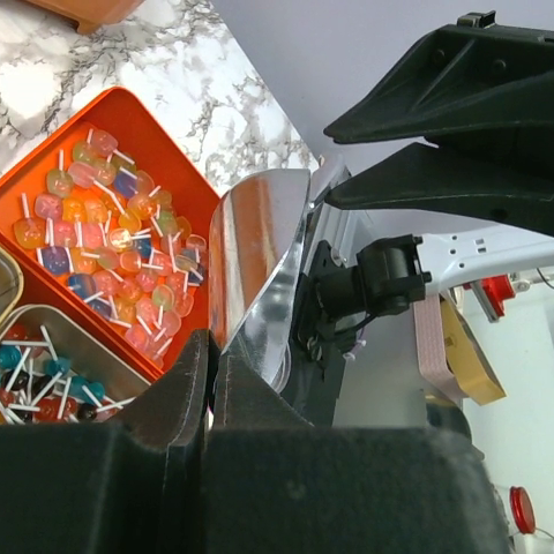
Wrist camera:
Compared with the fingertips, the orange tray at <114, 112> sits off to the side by 3.9 inches left.
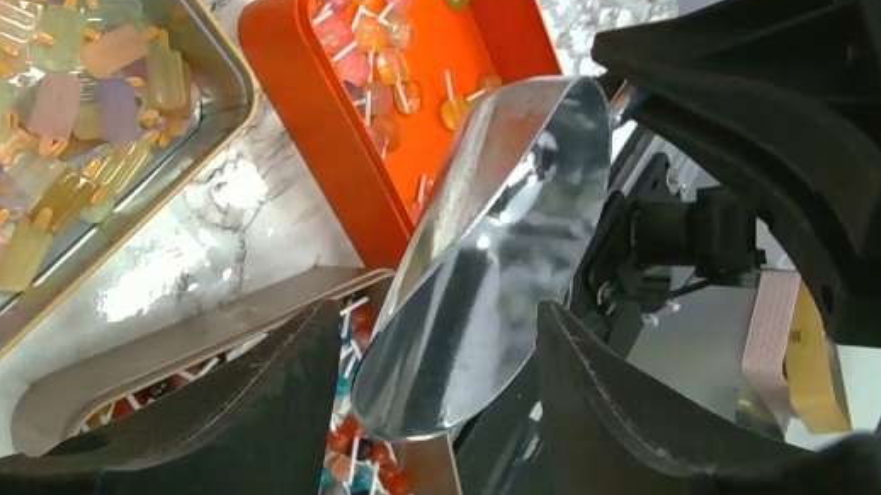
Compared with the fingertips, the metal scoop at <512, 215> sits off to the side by 0.7 inches right.
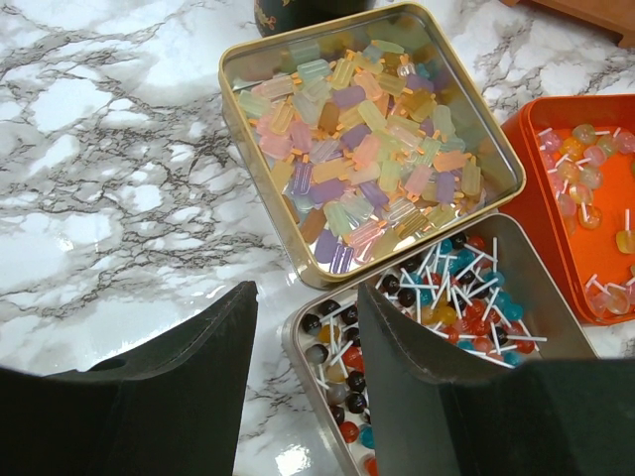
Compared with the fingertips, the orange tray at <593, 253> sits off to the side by 10.0 inches right.
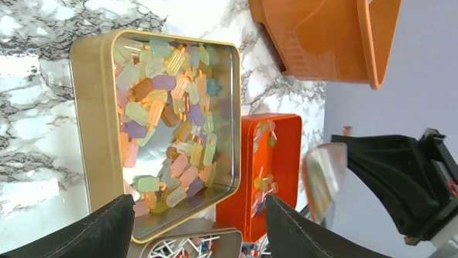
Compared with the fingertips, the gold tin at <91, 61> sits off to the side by 3.5 inches left.
